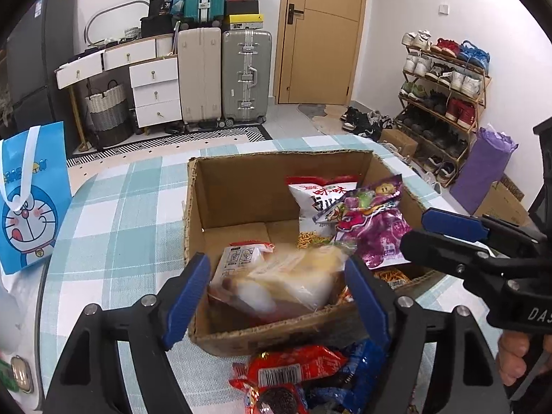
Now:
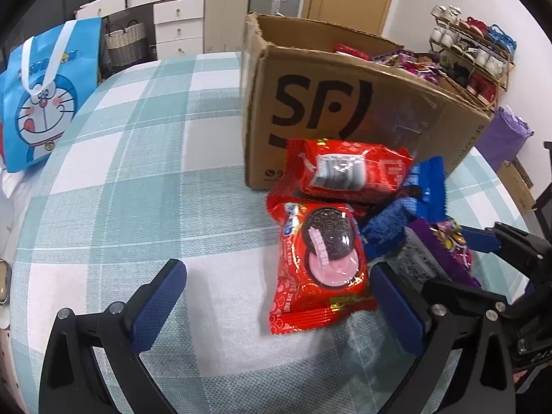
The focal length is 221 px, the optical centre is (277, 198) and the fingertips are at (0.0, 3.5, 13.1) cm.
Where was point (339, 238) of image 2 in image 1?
[285, 408]
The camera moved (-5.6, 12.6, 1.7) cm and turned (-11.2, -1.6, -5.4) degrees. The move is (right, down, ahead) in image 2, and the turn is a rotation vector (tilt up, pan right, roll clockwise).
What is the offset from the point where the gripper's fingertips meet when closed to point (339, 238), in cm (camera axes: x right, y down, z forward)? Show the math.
Same point in image 1: (285, 408)
Lens distortion: too large to triangulate
Estimated depth ≈ 11.4 cm
Right of the camera = (x - centre x) · depth / focal length = (339 - 277) · 11.4 / 221 = 3.2 cm
Down from the camera = (y - centre y) · depth / focal length = (238 - 198) · 11.4 / 221 = 2.1 cm
From the fingertips = (right, down, depth) - fingertips = (3.2, 2.1, 11.4) - (0.0, 3.5, 13.1) = (3.2, -1.4, -1.7) cm
Between the fingers? maybe
